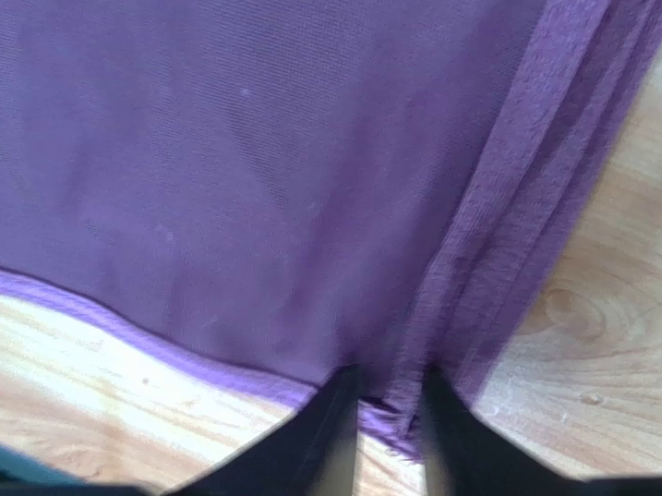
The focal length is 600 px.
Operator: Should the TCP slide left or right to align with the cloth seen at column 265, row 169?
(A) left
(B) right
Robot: (A)
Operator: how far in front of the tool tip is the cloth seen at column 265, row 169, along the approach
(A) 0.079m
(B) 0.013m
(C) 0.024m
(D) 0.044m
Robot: (C)
